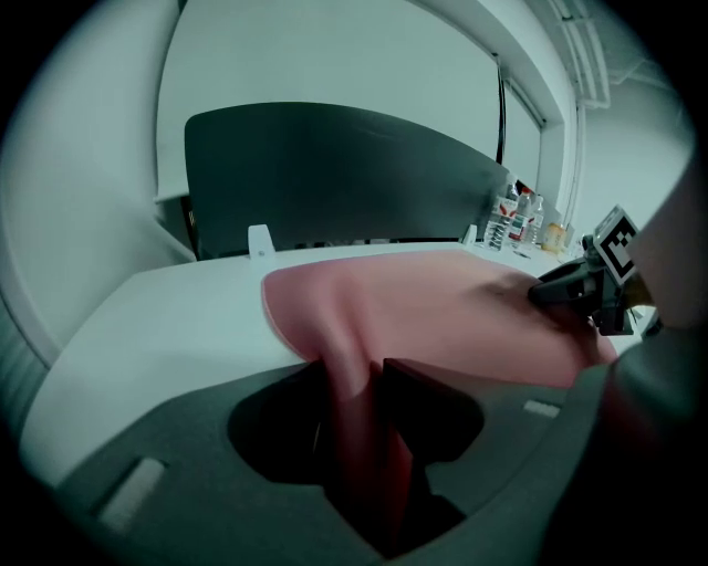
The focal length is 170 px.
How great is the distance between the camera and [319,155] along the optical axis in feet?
0.749

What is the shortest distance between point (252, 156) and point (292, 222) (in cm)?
12.6

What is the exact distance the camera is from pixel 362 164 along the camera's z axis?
0.837 feet

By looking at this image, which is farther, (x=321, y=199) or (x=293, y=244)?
(x=293, y=244)

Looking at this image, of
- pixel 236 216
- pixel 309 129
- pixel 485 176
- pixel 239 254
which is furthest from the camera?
pixel 485 176

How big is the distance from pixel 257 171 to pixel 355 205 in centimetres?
17.6

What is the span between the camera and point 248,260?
0.273 metres

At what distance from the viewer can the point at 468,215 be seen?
0.387 m

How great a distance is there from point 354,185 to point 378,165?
59 mm

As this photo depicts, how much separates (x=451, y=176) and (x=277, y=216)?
1.250 feet

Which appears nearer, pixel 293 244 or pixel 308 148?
pixel 308 148

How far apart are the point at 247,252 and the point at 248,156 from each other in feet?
0.540

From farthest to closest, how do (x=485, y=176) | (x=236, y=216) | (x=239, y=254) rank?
(x=485, y=176), (x=239, y=254), (x=236, y=216)

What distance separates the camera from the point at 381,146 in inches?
9.68

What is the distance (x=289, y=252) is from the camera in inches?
11.70

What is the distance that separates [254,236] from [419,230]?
0.345 m

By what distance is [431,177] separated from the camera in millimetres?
303

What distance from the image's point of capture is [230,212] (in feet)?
0.749

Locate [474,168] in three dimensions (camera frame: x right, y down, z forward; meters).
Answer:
(0.301, -0.278, 0.316)

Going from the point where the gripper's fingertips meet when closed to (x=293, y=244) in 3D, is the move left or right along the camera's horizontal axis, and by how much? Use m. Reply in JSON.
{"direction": "left", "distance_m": 0.117}

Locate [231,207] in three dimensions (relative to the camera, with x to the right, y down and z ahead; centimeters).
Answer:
(-19.7, -11.8, 22.5)

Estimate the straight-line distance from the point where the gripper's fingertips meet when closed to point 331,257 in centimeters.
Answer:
20.9

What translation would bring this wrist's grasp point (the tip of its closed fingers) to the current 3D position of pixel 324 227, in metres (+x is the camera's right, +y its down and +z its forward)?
(-0.060, -0.150, 0.187)

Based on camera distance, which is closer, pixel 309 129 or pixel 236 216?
pixel 309 129

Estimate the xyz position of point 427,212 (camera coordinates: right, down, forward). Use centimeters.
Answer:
(17.0, -15.3, 34.7)

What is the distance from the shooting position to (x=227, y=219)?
0.231 meters
